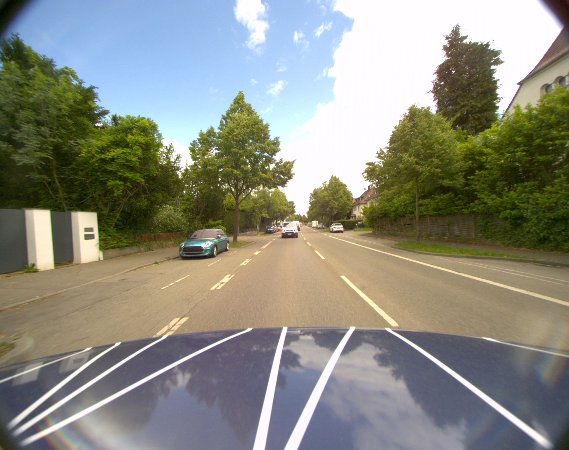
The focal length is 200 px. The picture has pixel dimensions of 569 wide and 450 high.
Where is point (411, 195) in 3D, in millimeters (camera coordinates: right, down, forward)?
(10013, -2518, 15943)

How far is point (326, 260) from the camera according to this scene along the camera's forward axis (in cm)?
917

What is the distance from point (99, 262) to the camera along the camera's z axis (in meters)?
8.95

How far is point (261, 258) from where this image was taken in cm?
1027

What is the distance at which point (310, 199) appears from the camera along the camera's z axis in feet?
137

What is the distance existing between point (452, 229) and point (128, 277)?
1743cm

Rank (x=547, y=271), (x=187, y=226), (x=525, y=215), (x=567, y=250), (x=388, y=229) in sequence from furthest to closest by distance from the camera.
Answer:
(x=388, y=229)
(x=187, y=226)
(x=525, y=215)
(x=567, y=250)
(x=547, y=271)

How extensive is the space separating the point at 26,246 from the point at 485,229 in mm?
19791

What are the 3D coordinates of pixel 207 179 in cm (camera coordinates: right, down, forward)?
(-582, -356, 1500)

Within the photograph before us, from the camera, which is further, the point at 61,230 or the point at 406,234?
the point at 406,234

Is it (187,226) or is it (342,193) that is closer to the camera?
(187,226)

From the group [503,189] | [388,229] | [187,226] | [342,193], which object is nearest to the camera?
[503,189]

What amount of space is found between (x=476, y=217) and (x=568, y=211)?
440cm

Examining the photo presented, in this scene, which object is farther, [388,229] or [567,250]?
[388,229]

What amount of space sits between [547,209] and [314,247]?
10.4 m

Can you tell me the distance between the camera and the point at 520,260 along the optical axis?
24.4 feet

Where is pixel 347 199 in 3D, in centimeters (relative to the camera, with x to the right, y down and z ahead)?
(1157, -522, 3754)

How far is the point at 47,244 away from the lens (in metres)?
7.07

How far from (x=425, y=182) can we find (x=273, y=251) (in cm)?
994

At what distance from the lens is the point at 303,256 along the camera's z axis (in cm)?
1032

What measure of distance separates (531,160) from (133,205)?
19.1 m

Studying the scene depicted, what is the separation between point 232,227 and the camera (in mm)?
29149

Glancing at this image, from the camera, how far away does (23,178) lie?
29.3 ft
